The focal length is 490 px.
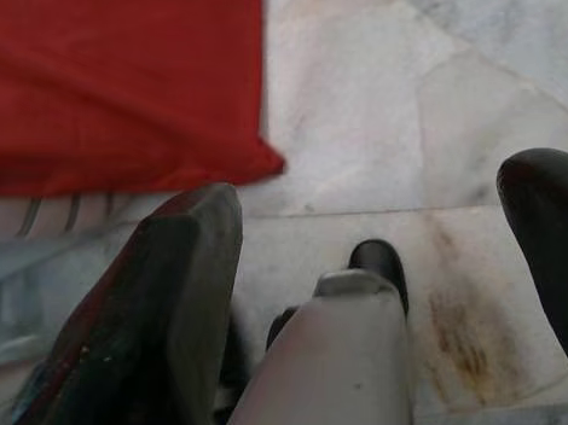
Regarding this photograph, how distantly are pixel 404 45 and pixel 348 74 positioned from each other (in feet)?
0.27

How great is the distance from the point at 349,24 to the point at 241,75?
16.0 cm

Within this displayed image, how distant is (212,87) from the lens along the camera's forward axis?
598 mm

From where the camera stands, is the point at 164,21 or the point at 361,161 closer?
the point at 164,21

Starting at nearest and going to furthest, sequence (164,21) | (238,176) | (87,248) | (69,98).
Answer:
(69,98)
(164,21)
(238,176)
(87,248)

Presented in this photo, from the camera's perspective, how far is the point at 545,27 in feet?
1.85

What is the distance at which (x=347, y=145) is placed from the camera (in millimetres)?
637

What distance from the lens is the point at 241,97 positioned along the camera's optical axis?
0.63 meters

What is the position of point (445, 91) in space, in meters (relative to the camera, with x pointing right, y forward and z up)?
(0.206, 0.601, 0.155)

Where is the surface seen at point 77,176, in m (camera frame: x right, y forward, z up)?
(-0.219, 0.538, 0.039)

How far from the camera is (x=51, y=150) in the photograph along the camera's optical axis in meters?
0.49

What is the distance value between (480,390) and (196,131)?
468 mm

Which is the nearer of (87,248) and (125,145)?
(125,145)

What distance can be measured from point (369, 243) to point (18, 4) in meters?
0.46

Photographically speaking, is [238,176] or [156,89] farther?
[238,176]

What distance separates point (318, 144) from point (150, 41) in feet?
0.79

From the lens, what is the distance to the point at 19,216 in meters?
0.59

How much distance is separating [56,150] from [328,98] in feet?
1.08

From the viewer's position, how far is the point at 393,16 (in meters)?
0.61

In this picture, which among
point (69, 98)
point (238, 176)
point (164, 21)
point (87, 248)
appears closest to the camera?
point (69, 98)

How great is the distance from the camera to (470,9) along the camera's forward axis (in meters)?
0.59

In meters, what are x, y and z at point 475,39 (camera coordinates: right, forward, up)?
(0.242, 0.587, 0.220)

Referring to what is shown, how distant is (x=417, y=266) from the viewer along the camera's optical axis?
2.032 ft
